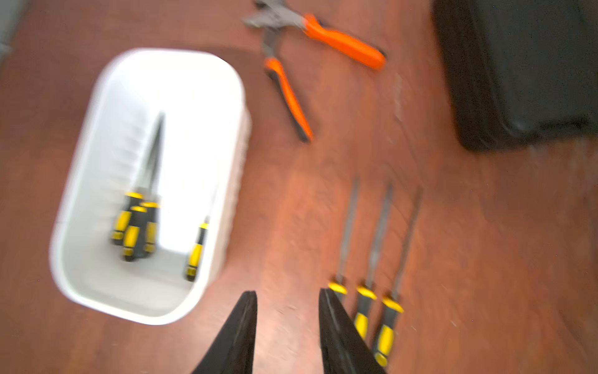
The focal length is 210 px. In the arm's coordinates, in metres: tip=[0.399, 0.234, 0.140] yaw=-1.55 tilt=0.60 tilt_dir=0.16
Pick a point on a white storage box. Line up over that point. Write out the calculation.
White storage box: at (185, 84)
Going straight down, the gripper lands at: (304, 251)
Error right in the picture ≈ -0.144 m
Error up in the picture ≈ 0.181 m
Picture right, in the arm's axes = (cos(yaw), sin(yaw)) = (cos(-1.55), sin(-1.55)) = (0.021, -1.000)
Picture up, in the arm's axes = (-sin(yaw), cos(yaw)) = (1.000, 0.021)
Move = error right × picture right + error up × picture up = -0.144 × (0.021, -1.000) + 0.181 × (1.000, 0.021) = (0.178, 0.148) m
Target = tip + move = (0.399, 0.234) + (0.178, 0.148) = (0.577, 0.382) m
Distance to move = √(0.178² + 0.148²) = 0.231 m
Lined up to begin with (within 0.02 m)? 0.231 ≥ 0.02, so no
